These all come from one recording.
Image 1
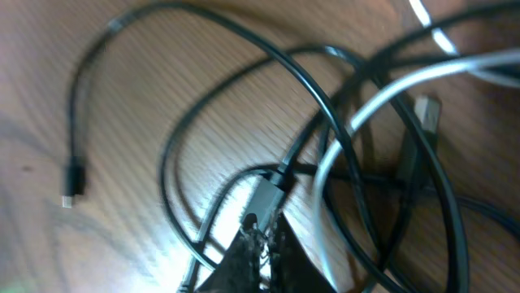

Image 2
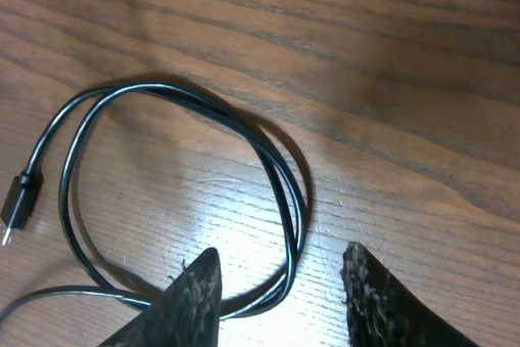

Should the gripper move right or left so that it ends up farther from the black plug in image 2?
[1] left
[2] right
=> [2] right
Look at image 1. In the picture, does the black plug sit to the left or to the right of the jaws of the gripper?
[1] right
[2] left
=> [2] left
